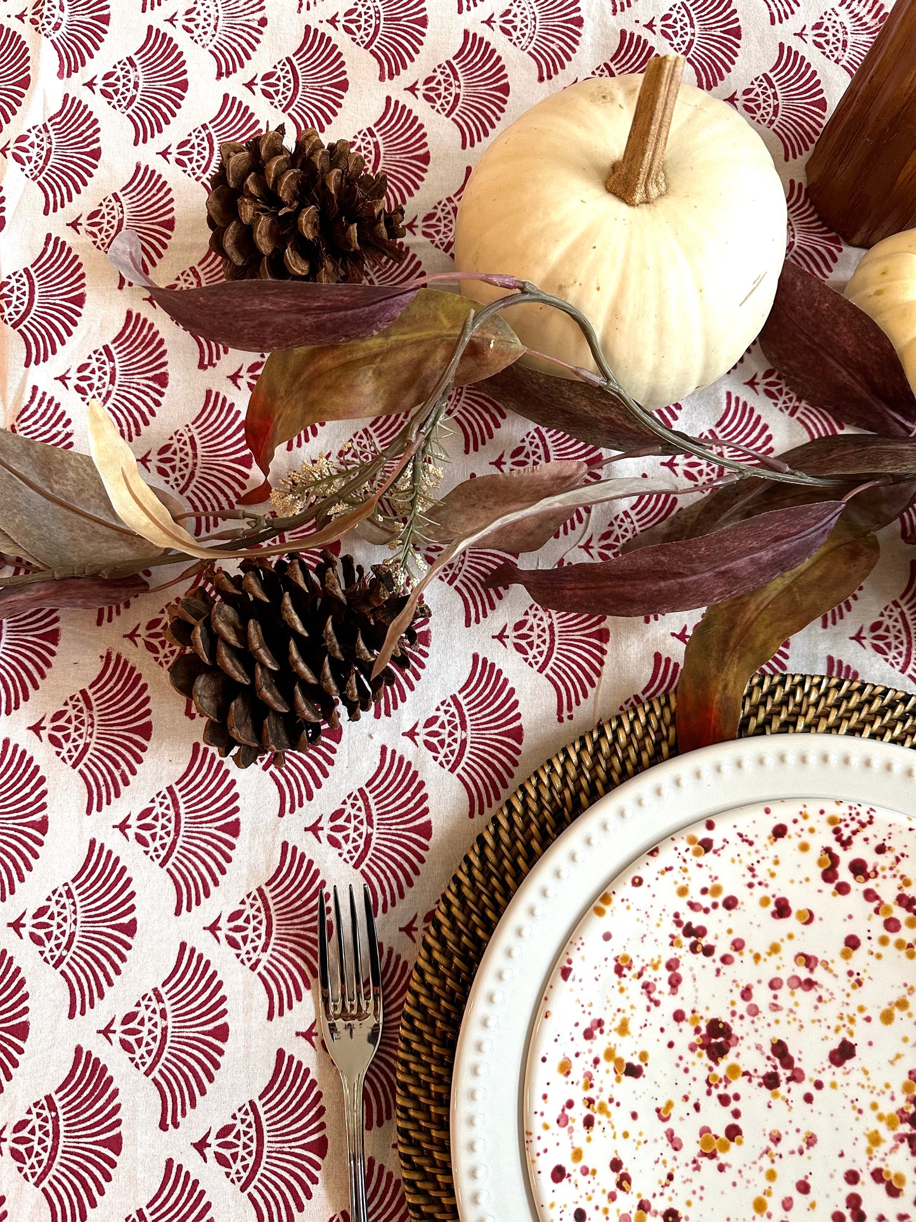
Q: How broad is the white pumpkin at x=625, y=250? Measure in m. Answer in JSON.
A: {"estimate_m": 0.124}
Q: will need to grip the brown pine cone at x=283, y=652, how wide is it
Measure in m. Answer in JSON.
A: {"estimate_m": 0.072}
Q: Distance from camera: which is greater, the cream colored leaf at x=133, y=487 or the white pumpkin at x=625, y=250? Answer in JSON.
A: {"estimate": "white pumpkin"}
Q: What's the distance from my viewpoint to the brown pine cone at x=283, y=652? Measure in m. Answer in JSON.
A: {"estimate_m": 0.492}
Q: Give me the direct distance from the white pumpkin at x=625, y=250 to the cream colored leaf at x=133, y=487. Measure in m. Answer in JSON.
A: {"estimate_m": 0.206}
